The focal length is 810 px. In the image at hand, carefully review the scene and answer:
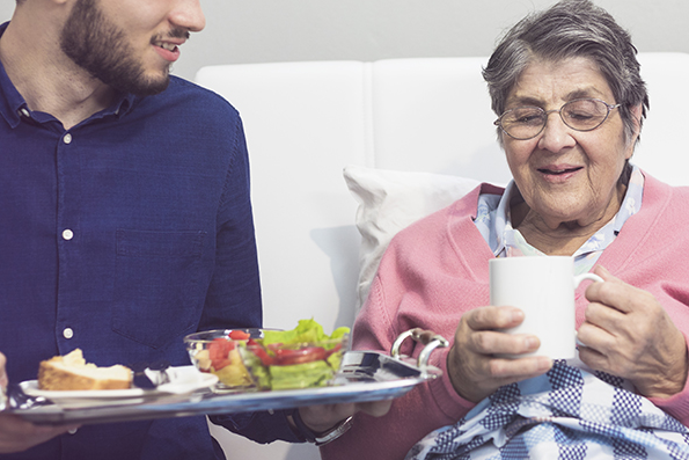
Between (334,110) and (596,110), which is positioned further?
(334,110)

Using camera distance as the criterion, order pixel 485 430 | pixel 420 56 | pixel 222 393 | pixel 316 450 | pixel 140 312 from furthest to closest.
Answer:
pixel 420 56 > pixel 316 450 > pixel 140 312 > pixel 485 430 > pixel 222 393

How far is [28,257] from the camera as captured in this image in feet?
4.14

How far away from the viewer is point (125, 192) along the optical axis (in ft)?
4.33

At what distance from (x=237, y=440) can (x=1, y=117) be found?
2.53 ft

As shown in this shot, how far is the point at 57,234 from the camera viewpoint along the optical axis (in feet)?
4.16

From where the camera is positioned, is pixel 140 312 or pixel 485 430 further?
pixel 140 312

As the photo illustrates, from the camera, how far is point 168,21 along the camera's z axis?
4.20 feet

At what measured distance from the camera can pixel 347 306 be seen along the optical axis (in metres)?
1.72

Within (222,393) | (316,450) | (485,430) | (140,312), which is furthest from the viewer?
(316,450)

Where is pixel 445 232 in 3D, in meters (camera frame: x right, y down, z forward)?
(0.18, 0.00, 1.46)

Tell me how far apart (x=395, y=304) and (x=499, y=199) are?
292mm

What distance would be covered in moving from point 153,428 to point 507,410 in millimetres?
565

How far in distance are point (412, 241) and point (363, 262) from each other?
0.64ft

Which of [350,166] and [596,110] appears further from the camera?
[350,166]

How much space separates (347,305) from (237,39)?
80 centimetres

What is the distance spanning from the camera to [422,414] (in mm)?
1216

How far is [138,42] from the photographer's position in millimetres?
1263

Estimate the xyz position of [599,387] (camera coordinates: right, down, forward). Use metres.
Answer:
(0.34, 0.21, 1.07)

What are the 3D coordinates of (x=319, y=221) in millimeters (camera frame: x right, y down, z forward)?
(-53, -17, 1748)

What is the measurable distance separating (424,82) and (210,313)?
70cm

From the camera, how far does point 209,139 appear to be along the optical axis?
4.67ft

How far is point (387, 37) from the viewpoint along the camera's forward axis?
210 centimetres
